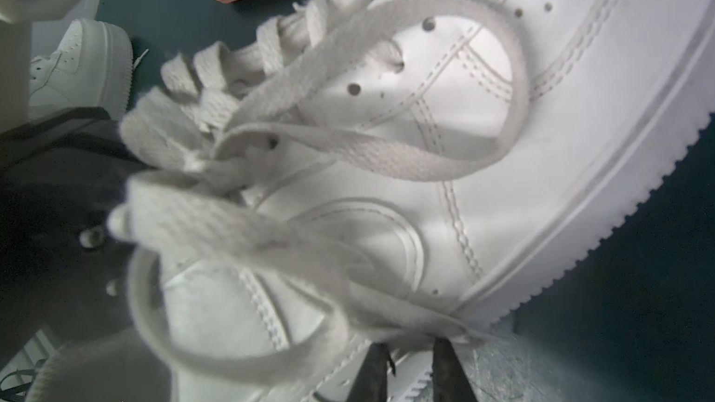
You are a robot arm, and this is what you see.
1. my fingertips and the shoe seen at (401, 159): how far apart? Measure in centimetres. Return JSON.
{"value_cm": 5.8}
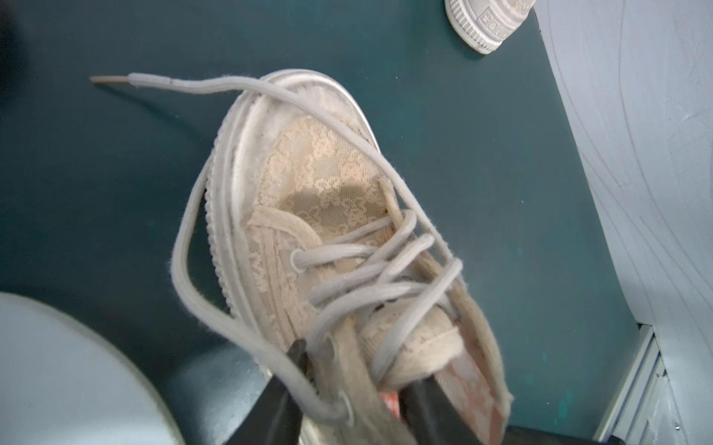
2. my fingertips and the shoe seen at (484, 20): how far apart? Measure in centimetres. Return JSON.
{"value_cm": 29.1}
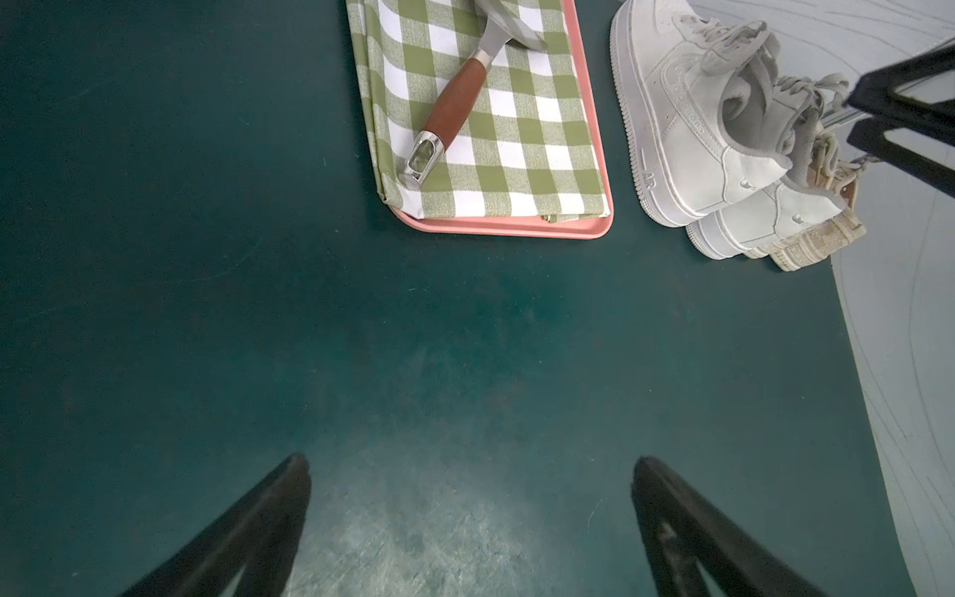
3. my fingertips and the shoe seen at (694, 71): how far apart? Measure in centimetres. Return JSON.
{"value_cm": 38.7}
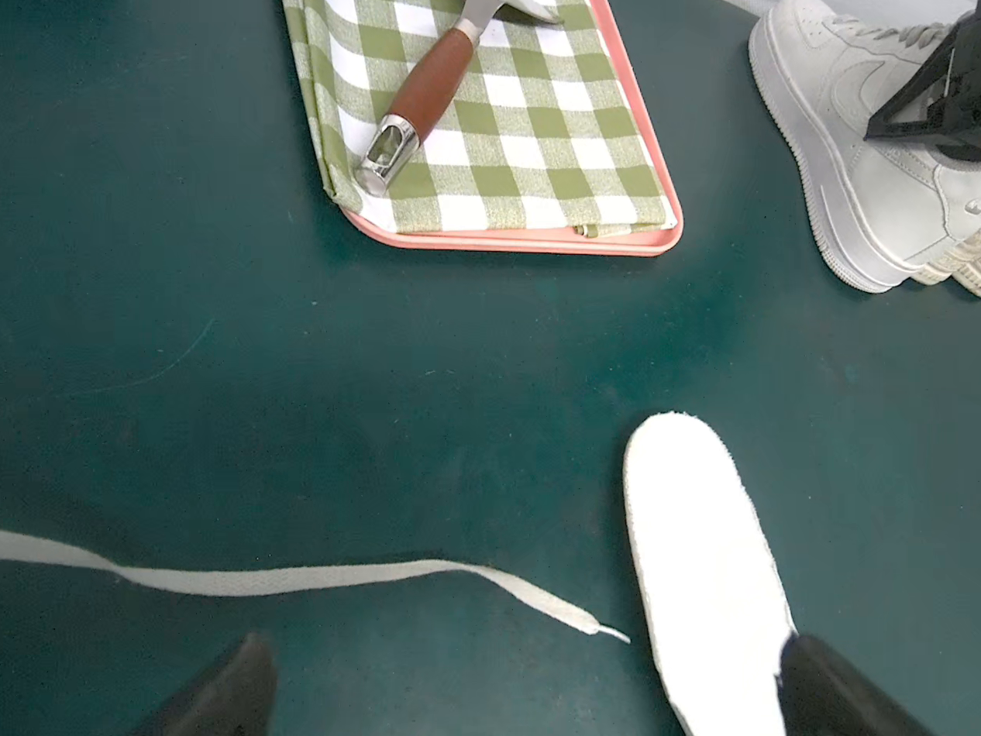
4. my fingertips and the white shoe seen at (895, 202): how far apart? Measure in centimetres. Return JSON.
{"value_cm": 40.6}
